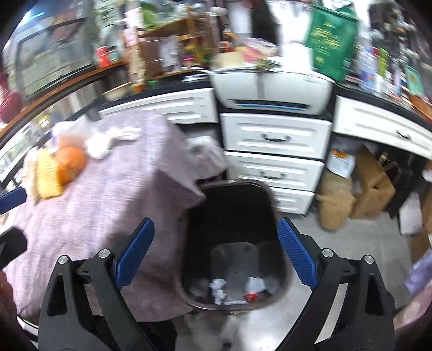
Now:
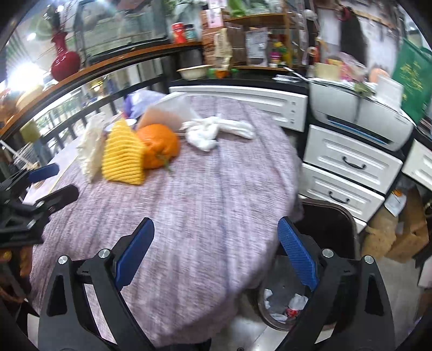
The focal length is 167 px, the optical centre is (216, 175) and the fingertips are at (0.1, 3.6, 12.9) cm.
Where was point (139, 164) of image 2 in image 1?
[56, 179]
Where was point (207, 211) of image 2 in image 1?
[91, 200]
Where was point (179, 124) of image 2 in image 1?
[82, 143]
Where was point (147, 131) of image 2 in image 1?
[60, 154]
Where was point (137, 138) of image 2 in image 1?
[53, 160]
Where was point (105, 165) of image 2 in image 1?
[39, 187]
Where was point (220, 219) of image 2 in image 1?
[96, 203]
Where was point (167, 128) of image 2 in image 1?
[75, 148]
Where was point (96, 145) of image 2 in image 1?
[33, 173]
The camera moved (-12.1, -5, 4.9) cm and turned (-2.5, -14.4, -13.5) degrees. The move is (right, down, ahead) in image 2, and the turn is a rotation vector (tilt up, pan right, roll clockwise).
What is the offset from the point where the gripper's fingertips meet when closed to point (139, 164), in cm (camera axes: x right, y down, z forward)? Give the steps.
Same point in image 1: (56, 179)
Lens distortion: too large to triangulate
Depth by eye ≈ 21.2 cm
Right of the camera ≈ -10.7 cm
Down from the camera ≈ -1.5 cm
From the fingertips = (right, down, depth) − fingertips = (-10.7, -1.5, 21.2) − (0.1, 3.6, 12.9) = (-10.8, -5.1, 8.3) cm
If I closed now, would that point be between the fingertips? no
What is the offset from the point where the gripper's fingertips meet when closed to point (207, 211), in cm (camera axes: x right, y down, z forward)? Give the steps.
Same point in image 1: (91, 200)
Lens distortion: too large to triangulate
Depth by eye ≈ 17.7 cm
Right of the camera = (x − centre x) × depth ÷ focal length = (207 − 216) × 17.7 ÷ 167 = -1.0 cm
Down from the camera = (y − centre y) × depth ÷ focal length = (211 − 175) × 17.7 ÷ 167 = 3.8 cm
From the fingertips = (right, down, depth) − fingertips = (-1.0, 3.8, 17.7) − (0.1, 3.6, 12.9) = (-1.1, 0.2, 4.8) cm
If I closed now, would that point be between the fingertips? no
